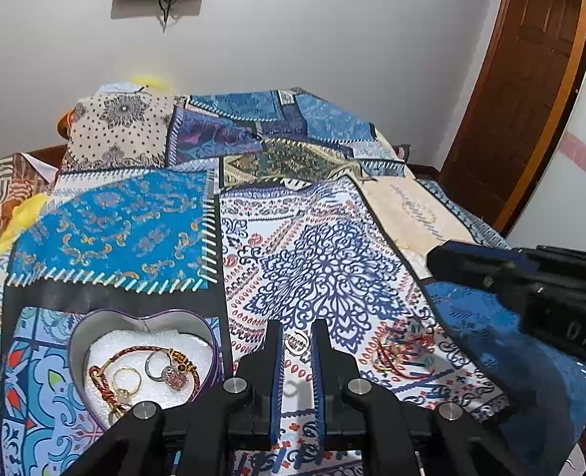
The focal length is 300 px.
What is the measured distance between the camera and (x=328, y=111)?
77.5cm

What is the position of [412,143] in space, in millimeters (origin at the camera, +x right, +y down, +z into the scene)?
(886, -719, 2001)

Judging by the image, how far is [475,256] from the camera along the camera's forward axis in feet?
0.407

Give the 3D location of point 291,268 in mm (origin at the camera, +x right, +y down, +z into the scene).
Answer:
(-2, 26, 253)

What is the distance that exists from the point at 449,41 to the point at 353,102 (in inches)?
34.84

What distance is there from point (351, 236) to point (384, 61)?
1697 mm

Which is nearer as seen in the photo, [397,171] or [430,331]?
[430,331]

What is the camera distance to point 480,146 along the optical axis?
170.5cm

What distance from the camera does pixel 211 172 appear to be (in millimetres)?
442

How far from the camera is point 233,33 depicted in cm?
115.1

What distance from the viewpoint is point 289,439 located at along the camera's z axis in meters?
0.121

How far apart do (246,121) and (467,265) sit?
69.0 cm

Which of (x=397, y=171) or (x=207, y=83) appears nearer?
(x=397, y=171)

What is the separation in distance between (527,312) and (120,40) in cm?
156.8

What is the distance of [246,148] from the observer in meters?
0.506

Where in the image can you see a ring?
[297, 343]

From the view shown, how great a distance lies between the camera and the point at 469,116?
5.842ft

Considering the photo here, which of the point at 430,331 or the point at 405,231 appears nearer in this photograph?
the point at 430,331
